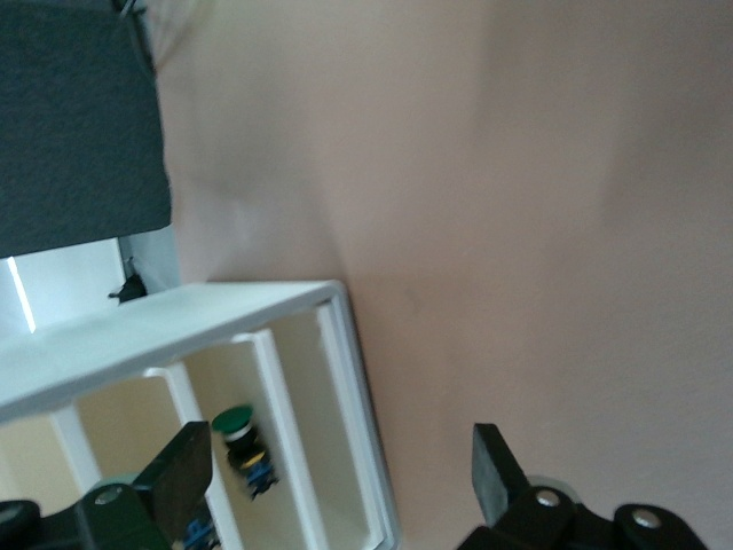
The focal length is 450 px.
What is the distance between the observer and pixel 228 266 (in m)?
0.583

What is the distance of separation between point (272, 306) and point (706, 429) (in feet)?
0.917

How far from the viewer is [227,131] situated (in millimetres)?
490

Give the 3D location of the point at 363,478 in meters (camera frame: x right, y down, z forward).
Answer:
(-0.006, 0.189, 0.422)

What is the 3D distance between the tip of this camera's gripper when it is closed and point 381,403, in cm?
25.0

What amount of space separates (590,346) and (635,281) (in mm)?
45

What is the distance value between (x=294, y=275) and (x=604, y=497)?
1.066ft

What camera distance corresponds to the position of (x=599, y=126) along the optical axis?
0.696 ft

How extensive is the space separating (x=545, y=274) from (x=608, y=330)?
0.145 ft

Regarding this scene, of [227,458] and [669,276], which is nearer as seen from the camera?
[669,276]

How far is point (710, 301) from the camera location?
0.197 m

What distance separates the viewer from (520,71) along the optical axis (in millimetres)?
234

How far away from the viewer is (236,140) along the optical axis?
0.479 meters

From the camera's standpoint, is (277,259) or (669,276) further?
(277,259)

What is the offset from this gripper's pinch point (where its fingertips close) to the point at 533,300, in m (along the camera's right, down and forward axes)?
(0.107, -0.050, 0.099)

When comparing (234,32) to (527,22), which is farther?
(234,32)

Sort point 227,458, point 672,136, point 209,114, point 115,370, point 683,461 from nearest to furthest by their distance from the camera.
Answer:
point 672,136
point 683,461
point 115,370
point 227,458
point 209,114

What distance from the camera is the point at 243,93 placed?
0.445 m

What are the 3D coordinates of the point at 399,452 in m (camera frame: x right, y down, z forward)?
(0.027, 0.158, 0.407)

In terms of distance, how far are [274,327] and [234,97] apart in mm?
256

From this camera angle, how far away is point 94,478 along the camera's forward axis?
0.901 feet

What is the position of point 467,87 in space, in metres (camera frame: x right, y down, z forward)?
(0.057, -0.113, 0.259)

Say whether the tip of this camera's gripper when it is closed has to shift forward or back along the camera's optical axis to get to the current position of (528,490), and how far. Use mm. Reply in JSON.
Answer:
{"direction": "back", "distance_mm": 55}

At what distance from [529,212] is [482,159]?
43 mm

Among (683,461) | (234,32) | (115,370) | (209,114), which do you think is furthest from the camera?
(209,114)

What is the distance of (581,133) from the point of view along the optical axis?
0.219 m

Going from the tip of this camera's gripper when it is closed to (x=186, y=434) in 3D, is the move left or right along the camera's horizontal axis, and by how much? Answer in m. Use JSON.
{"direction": "left", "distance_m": 0.047}
